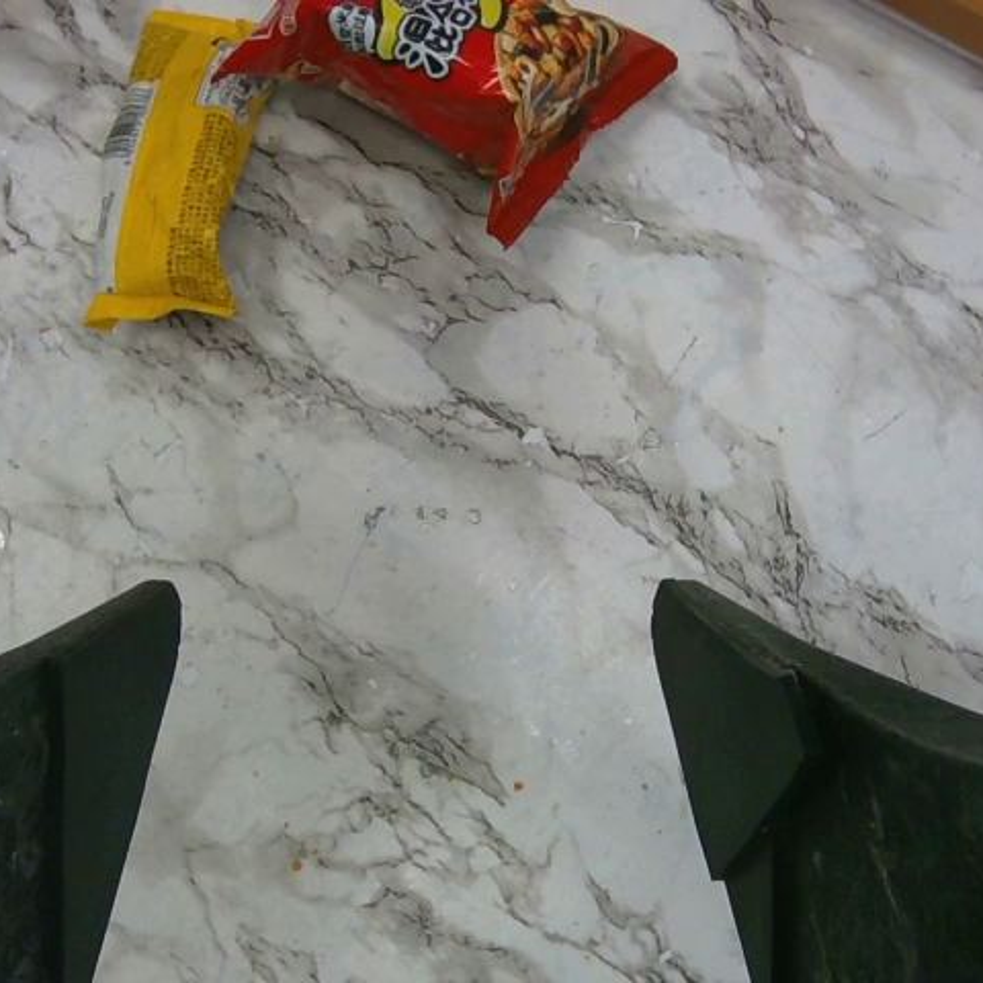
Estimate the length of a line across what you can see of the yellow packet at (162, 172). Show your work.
Actual size ≈ 4.6 cm
Opposite edges: (103, 163), (237, 184)
Size in the image = √((237 - 103)² + (184 - 163)²) = 136 px
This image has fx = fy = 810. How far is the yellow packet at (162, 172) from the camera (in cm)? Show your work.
Depth = focal length · actual size / size in the image = 810 · 4.6 / 136 = 27.4 cm
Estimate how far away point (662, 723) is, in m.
0.29
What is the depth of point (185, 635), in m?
0.28
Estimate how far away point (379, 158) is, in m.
0.30
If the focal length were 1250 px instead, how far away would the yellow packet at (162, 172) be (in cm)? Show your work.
Depth = focal length · actual size / size in the image = 1250 · 4.6 / 136 = 42.3 cm
